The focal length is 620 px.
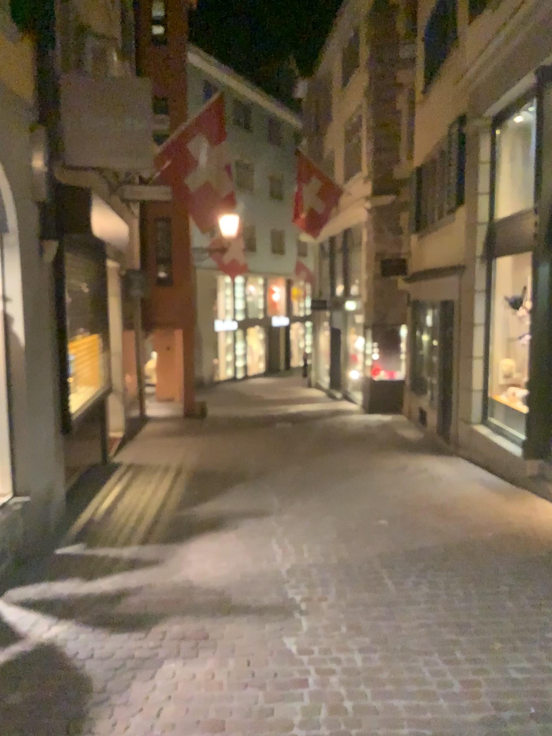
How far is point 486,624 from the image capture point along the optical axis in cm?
354

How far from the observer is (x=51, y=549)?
472 cm

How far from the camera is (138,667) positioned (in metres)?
3.07

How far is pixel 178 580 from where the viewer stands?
13.7 ft

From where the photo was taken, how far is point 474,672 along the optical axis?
3.03 m

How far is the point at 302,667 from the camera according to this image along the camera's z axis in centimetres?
307

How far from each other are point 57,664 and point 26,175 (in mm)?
3547

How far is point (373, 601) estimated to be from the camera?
152 inches

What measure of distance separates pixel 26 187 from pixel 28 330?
1121 millimetres

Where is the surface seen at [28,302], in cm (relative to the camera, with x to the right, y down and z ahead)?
(-191, -45, 481)

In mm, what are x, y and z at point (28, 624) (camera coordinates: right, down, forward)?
(-1389, 1490, 3506)

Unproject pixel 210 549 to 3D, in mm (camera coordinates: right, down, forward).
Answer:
(-502, 1463, 4801)

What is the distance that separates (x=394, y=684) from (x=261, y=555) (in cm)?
189

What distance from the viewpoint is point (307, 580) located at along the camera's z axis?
13.8 feet

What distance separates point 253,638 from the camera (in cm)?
337
